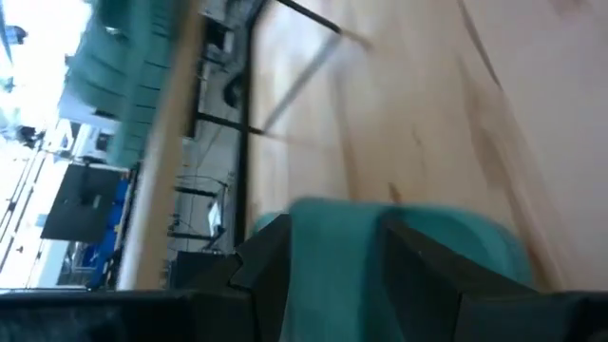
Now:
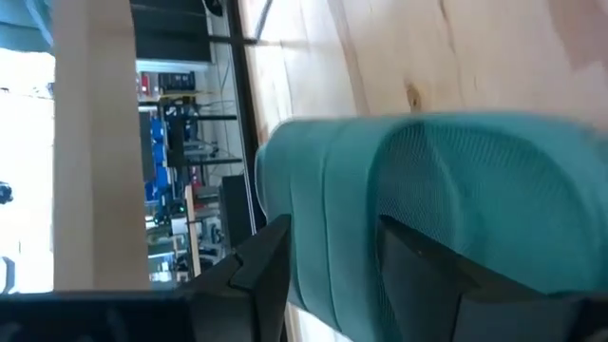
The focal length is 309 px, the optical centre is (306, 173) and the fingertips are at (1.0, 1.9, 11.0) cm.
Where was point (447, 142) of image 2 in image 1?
[418, 222]
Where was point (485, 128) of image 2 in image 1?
[441, 215]
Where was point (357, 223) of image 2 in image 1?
[354, 271]
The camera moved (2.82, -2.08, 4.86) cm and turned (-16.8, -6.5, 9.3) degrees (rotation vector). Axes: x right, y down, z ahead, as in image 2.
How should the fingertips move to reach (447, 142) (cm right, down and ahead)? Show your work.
In image 1: (418, 222)
Lens distortion: small
With the camera's turn undone = (418, 222) rotated by (16.8, 6.5, -9.3) degrees = (460, 108)
Parallax in y = 108 − 142 = -34 px
Pixels from centre = 108 − 173 = -65 px
Depth = (focal length × move down − pixels from centre × move ahead) / parallax = (309 × (-2.08) − (-65) × 4.86) / (-34) = (-642.72 − (-315.9)) / (-34) = -326.82 / (-34) = 9.6 cm
Right of the camera = (x − centre x) × depth / focal length = (447 − 306) × 9.6 / 309 = 4.4 cm
Down from the camera = (y − centre y) × depth / focal length = (142 − 173) × 9.6 / 309 = -1.0 cm
Offset = (right, down, depth) − fingertips = (4.4, -1.0, 9.6) − (1.0, 1.9, 11.0) = (3.4, -2.9, -1.4) cm
Between the fingers? no
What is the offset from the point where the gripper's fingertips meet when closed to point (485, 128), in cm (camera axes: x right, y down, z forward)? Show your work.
In image 1: (441, 215)
Lens distortion: small
With the camera's turn undone = (441, 215) rotated by (16.8, 6.5, -9.3) degrees = (485, 97)
Parallax in y = 97 − 128 = -31 px
Pixels from centre = 97 − 173 = -76 px
Depth = (focal length × move down − pixels from centre × move ahead) / parallax = (309 × (-2.08) − (-76) × 4.86) / (-31) = (-642.72 − (-369.36)) / (-31) = -273.36 / (-31) = 8.8 cm
Right of the camera = (x − centre x) × depth / focal length = (485 − 306) × 8.8 / 309 = 5.1 cm
Down from the camera = (y − centre y) × depth / focal length = (128 − 173) × 8.8 / 309 = -1.3 cm
Offset = (right, down, depth) − fingertips = (5.1, -1.3, 8.8) − (1.0, 1.9, 11.0) = (4.1, -3.2, -2.2) cm
Between the fingers? no
